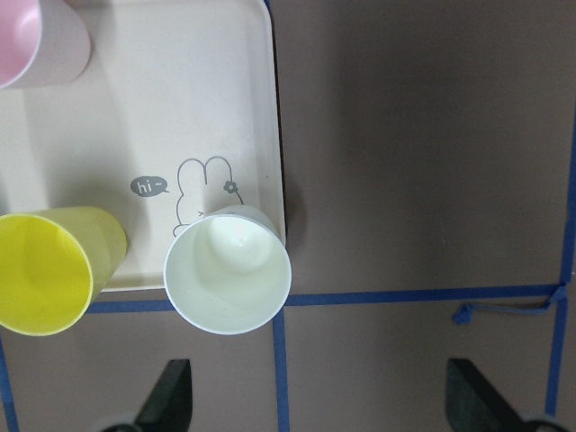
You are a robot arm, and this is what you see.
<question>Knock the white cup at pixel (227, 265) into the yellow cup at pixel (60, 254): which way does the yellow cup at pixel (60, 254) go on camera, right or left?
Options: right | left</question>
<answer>left</answer>
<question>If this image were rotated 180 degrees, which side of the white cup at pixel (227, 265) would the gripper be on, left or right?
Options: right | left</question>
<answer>left</answer>
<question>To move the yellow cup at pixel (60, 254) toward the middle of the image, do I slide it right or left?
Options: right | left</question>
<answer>right</answer>
